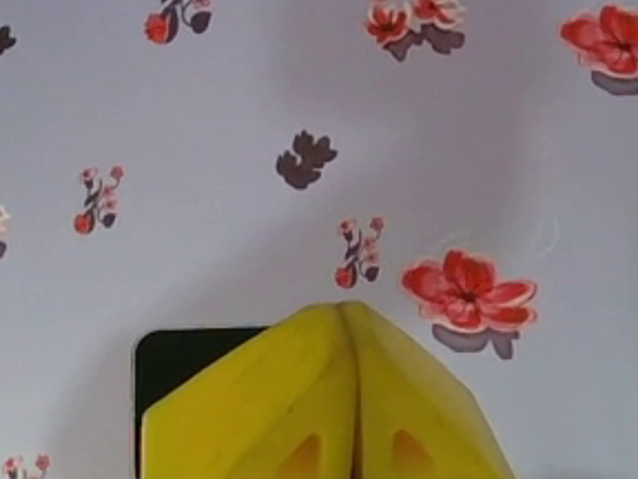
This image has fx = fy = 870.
* **point x=125, y=92 distance from viewpoint:** 82.9 centimetres
* **camera depth of point x=459, y=36:** 80.9 centimetres
* **distance from camera to point x=300, y=12:** 83.0 centimetres
* **point x=240, y=322 camera depth:** 77.1 centimetres
* **dist point x=459, y=36 to point x=165, y=296:** 36.3 centimetres
* **point x=322, y=367/point x=224, y=118 farther from lens:** point x=224, y=118
* **range point x=125, y=92 to point x=322, y=367:** 77.2 centimetres
